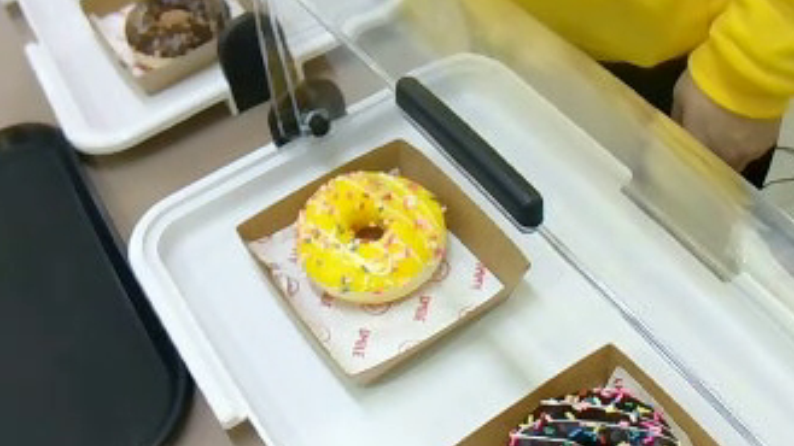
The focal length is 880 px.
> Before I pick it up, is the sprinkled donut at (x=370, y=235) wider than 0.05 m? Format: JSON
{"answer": true}
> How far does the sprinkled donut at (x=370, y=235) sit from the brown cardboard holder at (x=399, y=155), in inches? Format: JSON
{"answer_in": 2.9}
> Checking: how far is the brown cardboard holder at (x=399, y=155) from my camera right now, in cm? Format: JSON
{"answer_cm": 58.9}
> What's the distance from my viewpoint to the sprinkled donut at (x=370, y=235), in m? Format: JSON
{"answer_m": 0.541}
